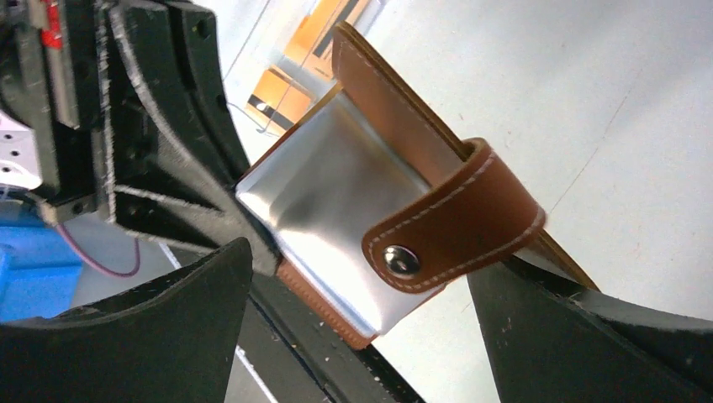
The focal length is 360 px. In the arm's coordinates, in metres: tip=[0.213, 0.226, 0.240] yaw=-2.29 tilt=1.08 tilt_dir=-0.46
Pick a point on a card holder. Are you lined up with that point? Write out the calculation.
Card holder: at (367, 214)
Going straight down, the gripper lands at: (365, 244)
Error right in the picture ≈ 0.002 m
Error up in the picture ≈ 0.013 m
Picture right, in the arm's axes = (cos(yaw), sin(yaw)) = (cos(-2.29), sin(-2.29)) = (-0.659, -0.752)
Picture up, in the arm's axes = (-sin(yaw), cos(yaw)) = (0.752, -0.659)
Move = error right * picture right + error up * picture up = 0.002 * (-0.659, -0.752) + 0.013 * (0.752, -0.659) = (0.008, -0.010) m
New position = tip + move = (0.213, 0.226) + (0.008, -0.010) = (0.221, 0.216) m
Distance to move = sqrt(0.008^2 + (-0.010)^2) = 0.013 m
Lined up (within 0.02 m)? 0.013 < 0.02, so yes
